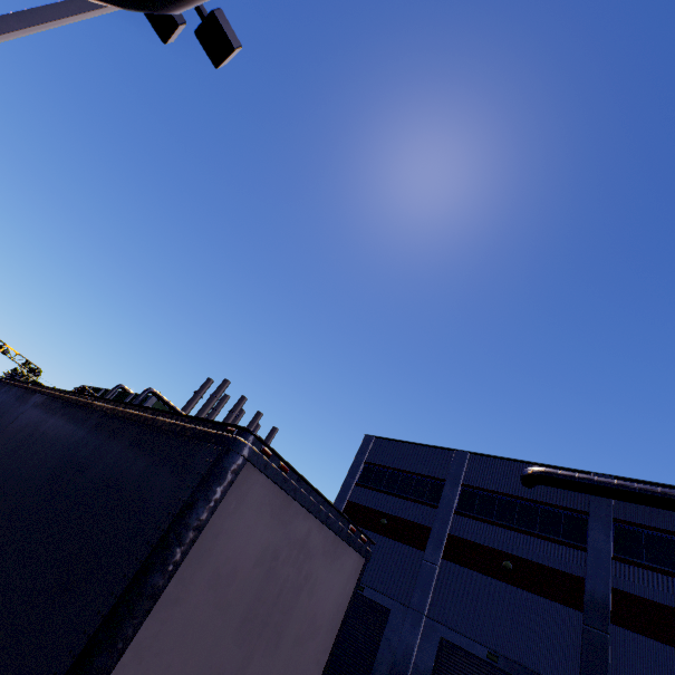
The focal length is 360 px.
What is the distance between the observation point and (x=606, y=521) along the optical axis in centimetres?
1816

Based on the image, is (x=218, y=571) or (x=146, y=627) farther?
(x=218, y=571)

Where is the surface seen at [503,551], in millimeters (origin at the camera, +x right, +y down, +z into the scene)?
(9234, 11935, 19632)

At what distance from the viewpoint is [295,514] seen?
3559 millimetres

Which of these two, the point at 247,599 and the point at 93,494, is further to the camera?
the point at 93,494

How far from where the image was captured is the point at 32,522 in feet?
13.1

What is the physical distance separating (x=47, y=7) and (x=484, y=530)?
25.8 metres

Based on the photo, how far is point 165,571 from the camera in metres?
2.61

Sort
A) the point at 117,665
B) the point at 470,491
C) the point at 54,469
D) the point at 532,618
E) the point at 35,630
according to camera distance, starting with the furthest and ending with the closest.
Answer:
the point at 470,491 > the point at 532,618 > the point at 54,469 > the point at 35,630 > the point at 117,665

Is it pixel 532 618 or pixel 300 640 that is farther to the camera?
pixel 532 618

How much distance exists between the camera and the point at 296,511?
357cm

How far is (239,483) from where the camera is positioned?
3.10 meters

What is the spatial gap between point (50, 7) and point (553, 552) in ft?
84.5

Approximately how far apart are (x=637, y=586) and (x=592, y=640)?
3236mm

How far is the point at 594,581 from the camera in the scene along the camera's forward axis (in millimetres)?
16762

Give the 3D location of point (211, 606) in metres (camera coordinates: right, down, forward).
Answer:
(-1.02, 2.17, 2.86)

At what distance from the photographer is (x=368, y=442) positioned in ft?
97.7

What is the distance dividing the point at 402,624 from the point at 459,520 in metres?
6.48

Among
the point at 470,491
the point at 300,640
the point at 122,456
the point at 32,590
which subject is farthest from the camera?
the point at 470,491

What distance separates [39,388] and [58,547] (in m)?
7.18

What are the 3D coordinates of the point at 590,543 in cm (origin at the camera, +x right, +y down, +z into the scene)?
(1279, 1046, 1784)

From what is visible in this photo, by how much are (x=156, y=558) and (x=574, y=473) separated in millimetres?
23057

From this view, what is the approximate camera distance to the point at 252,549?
3.17 meters
